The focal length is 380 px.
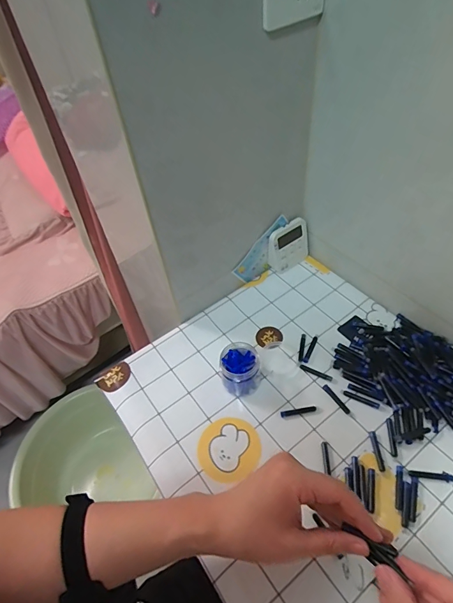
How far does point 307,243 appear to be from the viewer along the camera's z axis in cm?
66.4

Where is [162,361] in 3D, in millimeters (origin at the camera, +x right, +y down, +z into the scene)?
(-94, 88, 553)

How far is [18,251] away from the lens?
110.9 centimetres

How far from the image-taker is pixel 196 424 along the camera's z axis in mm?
492

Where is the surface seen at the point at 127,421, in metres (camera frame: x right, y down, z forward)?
(-0.132, 0.160, 0.500)

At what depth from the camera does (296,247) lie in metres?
0.65

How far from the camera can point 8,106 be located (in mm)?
1300

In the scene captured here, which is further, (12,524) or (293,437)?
(293,437)

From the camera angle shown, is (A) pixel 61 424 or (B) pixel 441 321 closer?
(B) pixel 441 321

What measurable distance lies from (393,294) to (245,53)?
1.276 ft

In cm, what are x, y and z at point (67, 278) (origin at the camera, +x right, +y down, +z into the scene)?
(-43.0, -6.3, 101.8)

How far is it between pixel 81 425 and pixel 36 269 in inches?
19.81

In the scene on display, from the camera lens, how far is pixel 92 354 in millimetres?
1162

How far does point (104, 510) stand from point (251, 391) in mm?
232

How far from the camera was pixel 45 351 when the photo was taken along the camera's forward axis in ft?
3.48

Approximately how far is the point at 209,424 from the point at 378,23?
498 mm

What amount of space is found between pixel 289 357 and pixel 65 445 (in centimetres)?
92.1

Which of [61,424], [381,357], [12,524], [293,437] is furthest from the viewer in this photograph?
[61,424]

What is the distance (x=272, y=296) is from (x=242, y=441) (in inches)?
9.66

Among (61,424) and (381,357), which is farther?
(61,424)

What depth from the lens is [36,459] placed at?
110.3cm

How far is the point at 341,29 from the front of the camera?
42.9 cm

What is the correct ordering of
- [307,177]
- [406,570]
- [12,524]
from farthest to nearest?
1. [307,177]
2. [12,524]
3. [406,570]
